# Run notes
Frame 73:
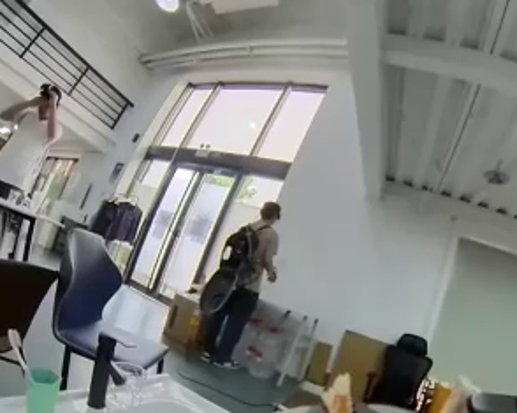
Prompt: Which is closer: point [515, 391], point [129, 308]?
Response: point [515, 391]

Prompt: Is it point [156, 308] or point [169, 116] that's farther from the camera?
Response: point [169, 116]

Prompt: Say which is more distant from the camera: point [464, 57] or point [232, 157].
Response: point [232, 157]

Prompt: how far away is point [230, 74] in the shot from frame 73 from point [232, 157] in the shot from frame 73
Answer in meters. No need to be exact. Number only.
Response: 2.1

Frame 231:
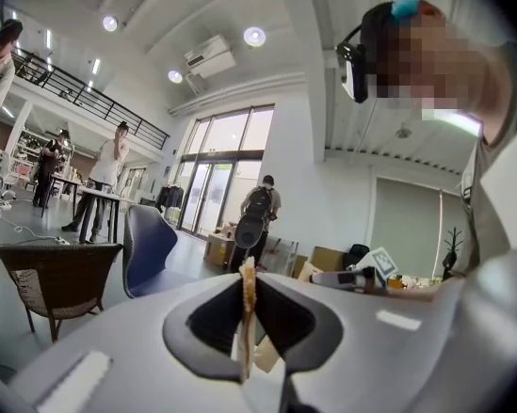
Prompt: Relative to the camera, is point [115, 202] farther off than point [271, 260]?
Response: no

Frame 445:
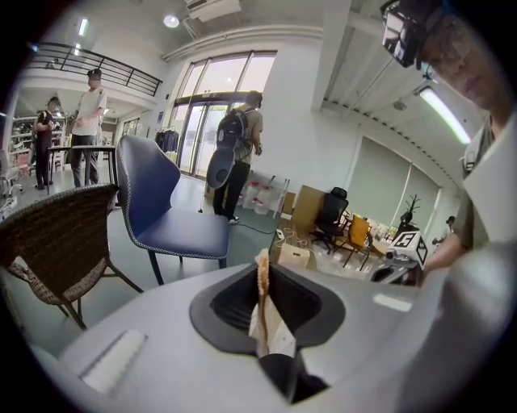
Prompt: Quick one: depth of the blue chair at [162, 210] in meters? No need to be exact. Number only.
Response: 0.6

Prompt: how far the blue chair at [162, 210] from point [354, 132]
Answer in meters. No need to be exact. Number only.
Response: 3.3

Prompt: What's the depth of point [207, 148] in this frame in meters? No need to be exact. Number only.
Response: 3.2

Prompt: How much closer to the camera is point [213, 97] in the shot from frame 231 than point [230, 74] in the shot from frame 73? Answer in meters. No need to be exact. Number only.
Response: 1.5

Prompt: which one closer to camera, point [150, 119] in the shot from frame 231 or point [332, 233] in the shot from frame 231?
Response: point [332, 233] in the shot from frame 231

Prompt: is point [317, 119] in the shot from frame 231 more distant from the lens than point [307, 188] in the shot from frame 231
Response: no

